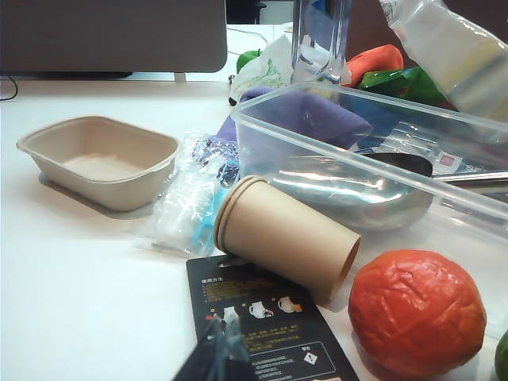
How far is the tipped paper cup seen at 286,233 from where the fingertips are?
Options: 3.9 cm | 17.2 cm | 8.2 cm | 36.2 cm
17.2 cm
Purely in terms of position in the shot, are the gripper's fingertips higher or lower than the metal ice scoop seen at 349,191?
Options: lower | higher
lower
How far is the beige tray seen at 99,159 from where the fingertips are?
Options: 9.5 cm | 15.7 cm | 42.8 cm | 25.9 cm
42.8 cm
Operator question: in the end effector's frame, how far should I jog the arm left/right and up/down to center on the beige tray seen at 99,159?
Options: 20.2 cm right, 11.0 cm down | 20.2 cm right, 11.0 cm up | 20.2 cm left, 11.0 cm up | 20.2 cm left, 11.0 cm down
20.2 cm left, 11.0 cm down
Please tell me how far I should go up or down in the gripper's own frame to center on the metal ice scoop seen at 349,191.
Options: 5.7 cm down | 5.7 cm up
5.7 cm down
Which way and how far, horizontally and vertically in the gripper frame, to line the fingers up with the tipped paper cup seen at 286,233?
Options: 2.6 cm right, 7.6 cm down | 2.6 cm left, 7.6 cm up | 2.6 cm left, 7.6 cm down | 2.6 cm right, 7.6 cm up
2.6 cm right, 7.6 cm down
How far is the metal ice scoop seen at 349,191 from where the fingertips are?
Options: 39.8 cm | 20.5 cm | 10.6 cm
20.5 cm
